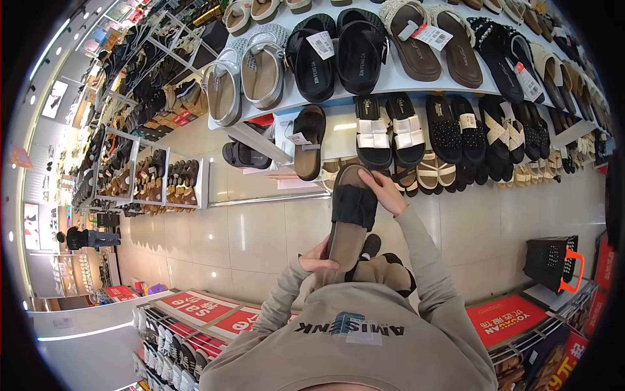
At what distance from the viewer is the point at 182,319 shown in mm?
1001

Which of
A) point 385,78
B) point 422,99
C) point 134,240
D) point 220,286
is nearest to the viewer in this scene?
point 385,78

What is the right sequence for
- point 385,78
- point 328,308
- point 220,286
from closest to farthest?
point 385,78 → point 328,308 → point 220,286

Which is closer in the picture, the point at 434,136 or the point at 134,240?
the point at 434,136

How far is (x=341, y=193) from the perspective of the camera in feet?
1.286

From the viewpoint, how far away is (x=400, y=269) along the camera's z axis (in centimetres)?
54.6

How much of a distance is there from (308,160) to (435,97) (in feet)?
1.540

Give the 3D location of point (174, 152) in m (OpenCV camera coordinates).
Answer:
(-1.678, -0.552, 1.896)

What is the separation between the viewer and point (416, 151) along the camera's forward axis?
1.670 ft

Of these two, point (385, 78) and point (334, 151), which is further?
point (334, 151)

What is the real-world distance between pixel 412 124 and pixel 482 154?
263mm

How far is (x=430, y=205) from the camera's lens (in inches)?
50.66

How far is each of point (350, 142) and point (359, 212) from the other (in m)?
0.297

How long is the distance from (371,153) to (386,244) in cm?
97.4

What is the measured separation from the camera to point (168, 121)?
190.7 centimetres

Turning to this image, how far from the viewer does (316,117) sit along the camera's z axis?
0.557m

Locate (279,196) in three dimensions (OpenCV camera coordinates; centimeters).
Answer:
(-30.4, -1.8, 161.2)

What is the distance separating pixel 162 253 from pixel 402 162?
2797 millimetres

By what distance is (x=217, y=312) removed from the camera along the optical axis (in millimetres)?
1238

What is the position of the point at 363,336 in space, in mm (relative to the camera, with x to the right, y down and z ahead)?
(74, 220, 261)

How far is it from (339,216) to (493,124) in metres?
0.583

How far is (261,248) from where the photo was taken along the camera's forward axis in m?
1.613

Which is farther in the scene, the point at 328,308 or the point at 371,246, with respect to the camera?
the point at 371,246
